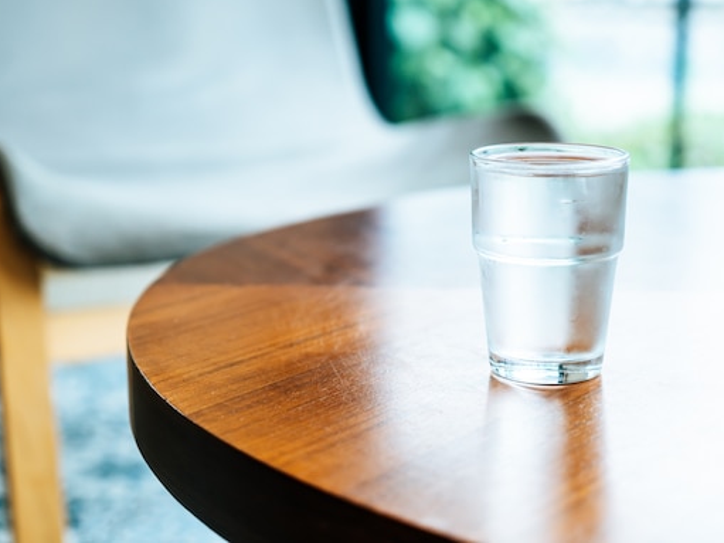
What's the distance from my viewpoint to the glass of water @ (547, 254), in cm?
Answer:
approximately 81.0cm
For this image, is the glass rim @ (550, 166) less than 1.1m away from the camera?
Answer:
yes
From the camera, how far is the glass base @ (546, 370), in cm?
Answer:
approximately 82.1cm
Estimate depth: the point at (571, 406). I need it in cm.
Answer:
approximately 79.3cm
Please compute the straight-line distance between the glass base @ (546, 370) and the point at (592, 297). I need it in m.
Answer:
approximately 0.044m
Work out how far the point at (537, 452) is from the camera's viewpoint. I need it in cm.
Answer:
approximately 73.9cm
